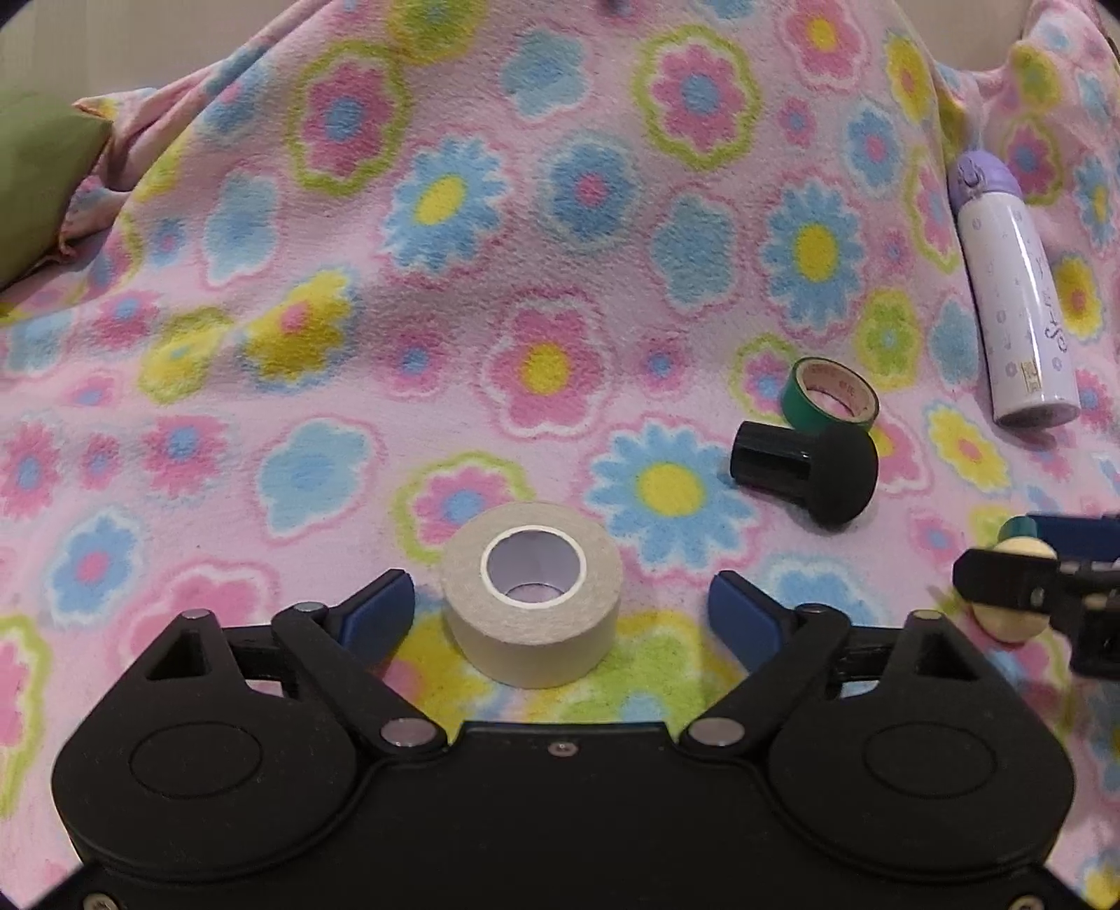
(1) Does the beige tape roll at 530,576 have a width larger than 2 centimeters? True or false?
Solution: True.
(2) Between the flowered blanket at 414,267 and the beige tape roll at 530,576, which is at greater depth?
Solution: I think the flowered blanket.
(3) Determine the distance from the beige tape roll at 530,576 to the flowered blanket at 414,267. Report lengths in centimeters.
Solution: I'd say 14.3 centimeters.
